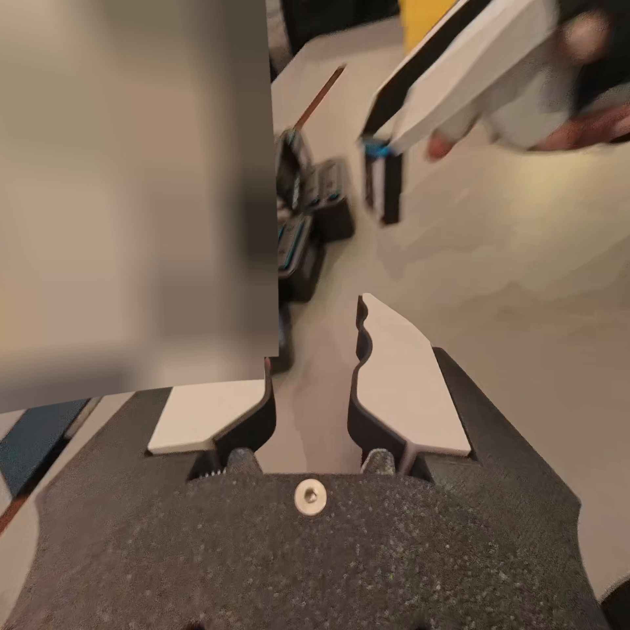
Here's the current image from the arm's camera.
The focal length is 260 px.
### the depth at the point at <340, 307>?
10.1 in

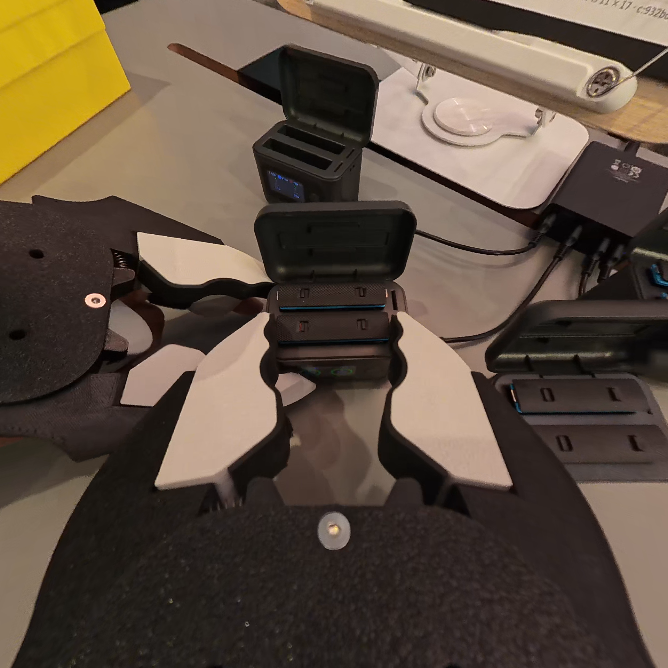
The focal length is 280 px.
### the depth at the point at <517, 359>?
5.3 in

